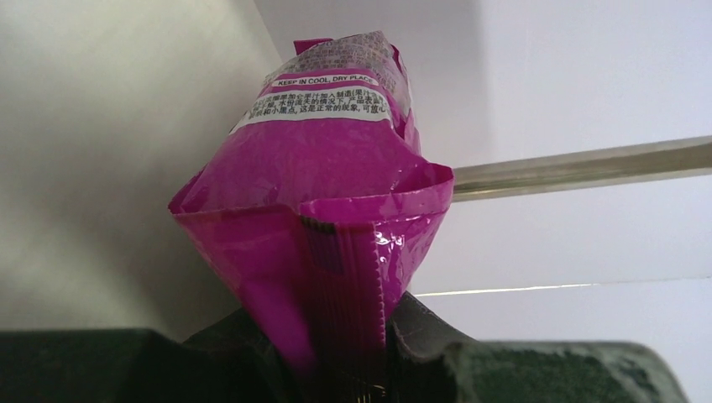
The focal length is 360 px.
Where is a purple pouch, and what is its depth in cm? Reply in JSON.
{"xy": [310, 209], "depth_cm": 6.0}
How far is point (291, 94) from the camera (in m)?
0.092
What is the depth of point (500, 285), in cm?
58.7
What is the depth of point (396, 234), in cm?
6.4
